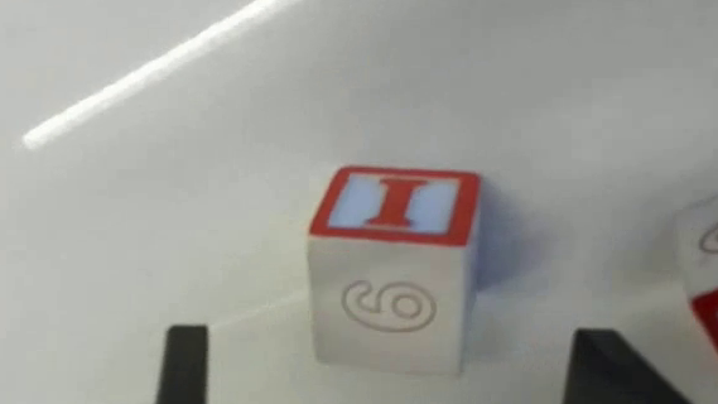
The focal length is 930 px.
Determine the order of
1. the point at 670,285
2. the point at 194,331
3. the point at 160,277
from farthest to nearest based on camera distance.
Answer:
the point at 160,277, the point at 670,285, the point at 194,331

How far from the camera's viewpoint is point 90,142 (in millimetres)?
205

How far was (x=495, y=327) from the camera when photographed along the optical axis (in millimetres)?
210

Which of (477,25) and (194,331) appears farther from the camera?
(477,25)

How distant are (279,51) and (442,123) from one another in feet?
0.115

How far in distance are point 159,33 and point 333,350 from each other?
0.242 feet

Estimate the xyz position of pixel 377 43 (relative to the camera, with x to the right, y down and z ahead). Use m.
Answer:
(0.003, -0.030, 0.183)

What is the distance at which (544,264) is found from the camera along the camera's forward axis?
0.200m

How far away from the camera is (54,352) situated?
0.783 ft

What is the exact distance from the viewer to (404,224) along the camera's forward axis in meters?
0.174

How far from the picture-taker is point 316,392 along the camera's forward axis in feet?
0.749

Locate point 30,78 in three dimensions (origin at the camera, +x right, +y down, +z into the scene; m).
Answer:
(-0.073, -0.028, 0.200)

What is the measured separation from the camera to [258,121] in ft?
0.641

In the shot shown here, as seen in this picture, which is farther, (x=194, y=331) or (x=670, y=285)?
(x=670, y=285)

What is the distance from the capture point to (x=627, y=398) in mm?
146

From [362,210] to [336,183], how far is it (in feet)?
0.044

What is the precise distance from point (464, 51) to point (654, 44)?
3.2cm

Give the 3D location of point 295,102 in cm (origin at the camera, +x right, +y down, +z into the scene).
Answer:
(-1.3, -2.0, 19.2)

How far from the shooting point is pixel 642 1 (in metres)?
0.172

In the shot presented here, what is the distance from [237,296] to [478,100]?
2.90 inches

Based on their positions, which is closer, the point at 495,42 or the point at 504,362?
the point at 495,42

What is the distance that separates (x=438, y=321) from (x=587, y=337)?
1.02 inches

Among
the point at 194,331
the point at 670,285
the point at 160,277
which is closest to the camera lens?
the point at 194,331
